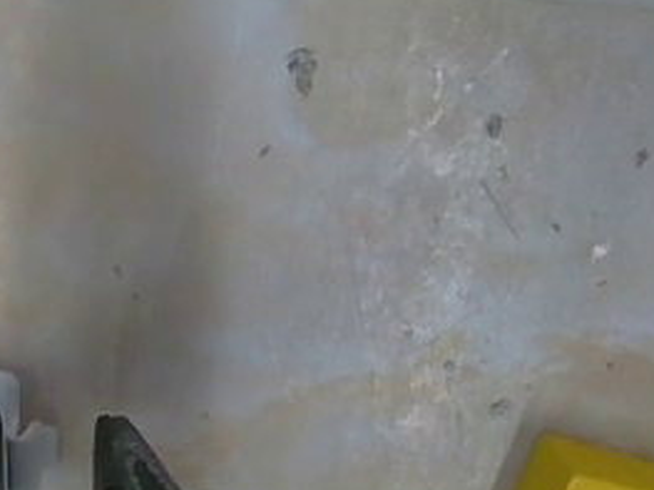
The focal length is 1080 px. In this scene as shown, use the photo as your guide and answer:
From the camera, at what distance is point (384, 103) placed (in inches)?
5.70

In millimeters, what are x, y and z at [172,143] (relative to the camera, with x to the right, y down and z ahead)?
(-21, -14, 143)

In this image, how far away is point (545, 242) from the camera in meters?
0.15

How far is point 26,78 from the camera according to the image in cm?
13.8

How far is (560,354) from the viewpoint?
158mm

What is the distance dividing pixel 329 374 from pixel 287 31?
4.8cm

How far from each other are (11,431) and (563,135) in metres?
0.09

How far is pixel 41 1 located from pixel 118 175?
0.03m

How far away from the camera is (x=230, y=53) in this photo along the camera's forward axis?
0.14 meters

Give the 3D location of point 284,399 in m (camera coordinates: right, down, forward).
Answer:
(-0.006, 0.022, 0.155)

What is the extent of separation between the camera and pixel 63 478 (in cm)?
15.4

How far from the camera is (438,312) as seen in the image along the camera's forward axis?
15.4 centimetres

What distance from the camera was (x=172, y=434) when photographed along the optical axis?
0.505 feet

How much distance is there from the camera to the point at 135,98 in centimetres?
14.0

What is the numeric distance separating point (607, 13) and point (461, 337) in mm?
45

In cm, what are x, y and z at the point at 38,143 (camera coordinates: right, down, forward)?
(-3.8, -1.4, 14.0)

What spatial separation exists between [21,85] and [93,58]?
0.033 ft
